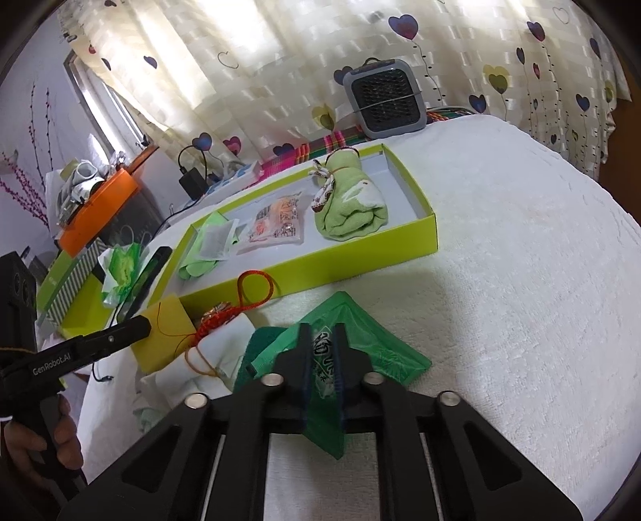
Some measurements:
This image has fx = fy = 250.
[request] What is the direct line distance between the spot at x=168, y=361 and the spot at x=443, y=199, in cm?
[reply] Close to 26.9 cm.
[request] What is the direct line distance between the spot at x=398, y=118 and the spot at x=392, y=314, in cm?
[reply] Close to 33.4 cm.
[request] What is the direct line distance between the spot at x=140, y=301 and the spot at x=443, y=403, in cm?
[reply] Close to 40.3 cm.
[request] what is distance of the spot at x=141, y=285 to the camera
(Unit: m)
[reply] Roughly 0.321 m.
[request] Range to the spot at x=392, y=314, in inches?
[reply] I'd say 5.8 in.
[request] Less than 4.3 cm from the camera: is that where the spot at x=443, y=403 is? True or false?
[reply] false
